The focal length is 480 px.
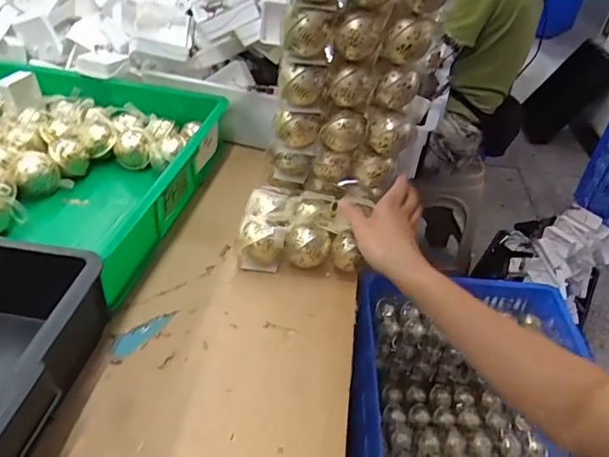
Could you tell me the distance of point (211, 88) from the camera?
2.518ft

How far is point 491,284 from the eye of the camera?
3.619 feet

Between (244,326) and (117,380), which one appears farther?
(244,326)

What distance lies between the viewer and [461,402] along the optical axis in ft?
3.681

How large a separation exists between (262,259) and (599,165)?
186.9 cm

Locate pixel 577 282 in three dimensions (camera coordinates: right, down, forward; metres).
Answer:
(0.778, 0.153, 1.359)

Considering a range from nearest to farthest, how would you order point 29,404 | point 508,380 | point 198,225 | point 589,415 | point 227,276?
point 29,404, point 589,415, point 508,380, point 227,276, point 198,225

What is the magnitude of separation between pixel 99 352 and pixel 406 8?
482 millimetres

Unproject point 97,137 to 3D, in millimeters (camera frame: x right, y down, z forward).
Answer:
(-315, -139, 736)

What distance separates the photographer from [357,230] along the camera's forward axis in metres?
0.520

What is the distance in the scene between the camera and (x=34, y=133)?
0.719 meters

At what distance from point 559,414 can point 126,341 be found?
423 mm

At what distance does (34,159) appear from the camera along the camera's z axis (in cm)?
66.1

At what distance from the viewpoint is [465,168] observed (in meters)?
1.277

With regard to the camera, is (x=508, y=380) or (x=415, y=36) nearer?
(x=508, y=380)

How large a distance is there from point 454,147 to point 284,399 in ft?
3.116

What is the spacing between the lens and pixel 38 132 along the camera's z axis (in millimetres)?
727

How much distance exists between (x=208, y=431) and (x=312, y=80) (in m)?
0.386

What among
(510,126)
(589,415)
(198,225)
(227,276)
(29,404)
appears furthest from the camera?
(510,126)

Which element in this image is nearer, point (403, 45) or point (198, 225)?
point (403, 45)

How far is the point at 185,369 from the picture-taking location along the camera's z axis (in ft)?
1.587

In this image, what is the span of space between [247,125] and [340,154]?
9.45 inches

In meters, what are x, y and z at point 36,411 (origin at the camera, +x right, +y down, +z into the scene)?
(-0.207, 0.141, 0.373)
